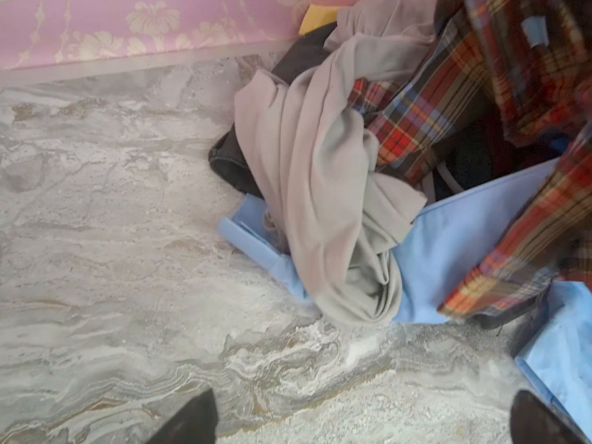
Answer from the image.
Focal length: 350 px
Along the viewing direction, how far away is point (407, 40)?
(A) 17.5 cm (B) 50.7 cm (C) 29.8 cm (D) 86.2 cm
(C) 29.8 cm
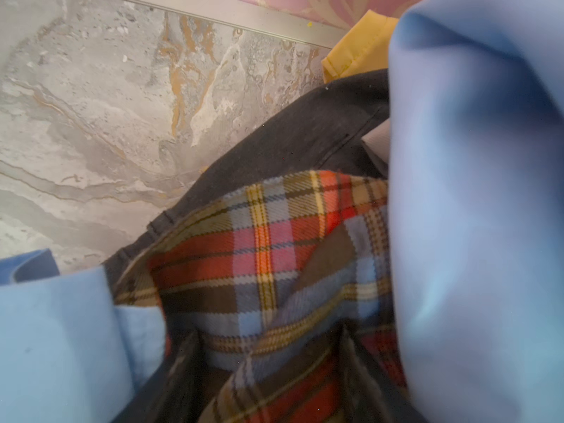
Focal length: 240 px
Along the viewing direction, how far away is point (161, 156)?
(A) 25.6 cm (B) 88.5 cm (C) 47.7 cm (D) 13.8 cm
(D) 13.8 cm
